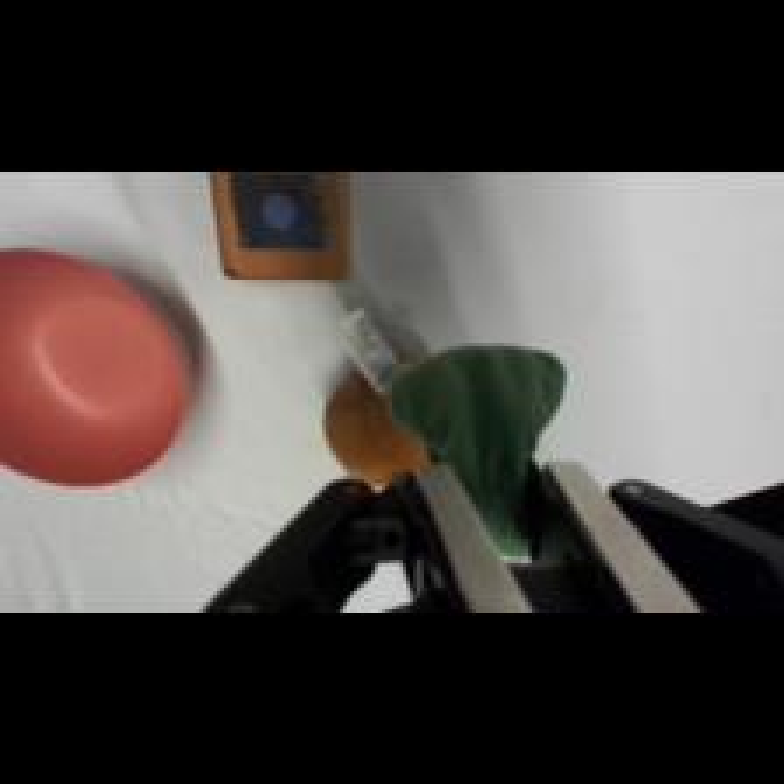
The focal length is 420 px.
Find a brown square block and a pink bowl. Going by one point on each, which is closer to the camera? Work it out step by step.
Brown square block: pixel (271, 225), depth ≈ 28.5 cm
Pink bowl: pixel (92, 386), depth ≈ 34.9 cm
Depths: 28.5 < 34.9
Answer: brown square block
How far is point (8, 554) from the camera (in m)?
0.40
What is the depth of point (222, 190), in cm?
27.6
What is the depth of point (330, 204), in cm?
28.2
